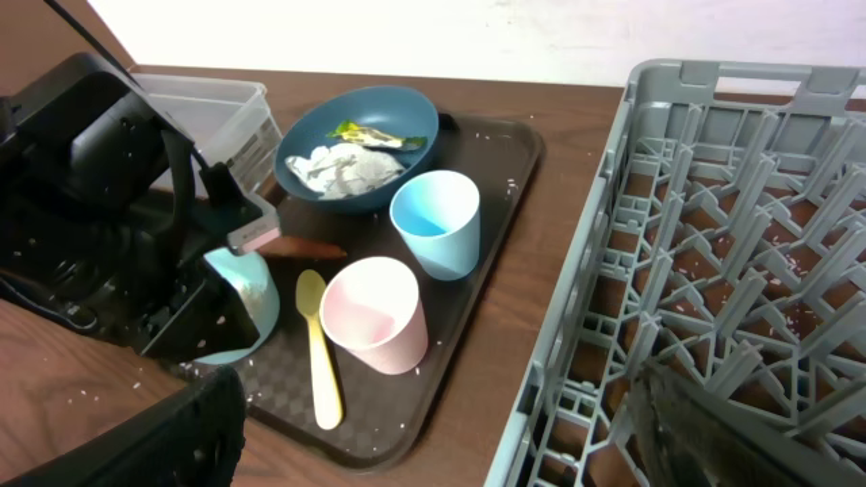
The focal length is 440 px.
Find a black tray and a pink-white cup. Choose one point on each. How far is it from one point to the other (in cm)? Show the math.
Black tray: at (491, 149), depth ≈ 52.0 cm
Pink-white cup: at (371, 311), depth ≈ 36.9 cm
Difference in the image plane ≈ 20.8 cm
Depth difference = 52.0 − 36.9 = 15.1 cm
Total distance = √(difference in the image plane² + depth difference²) = √(20.8² + 15.1²) = 25.7 cm
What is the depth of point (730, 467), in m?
0.07
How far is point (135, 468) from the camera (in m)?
0.06
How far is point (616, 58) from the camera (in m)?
0.52
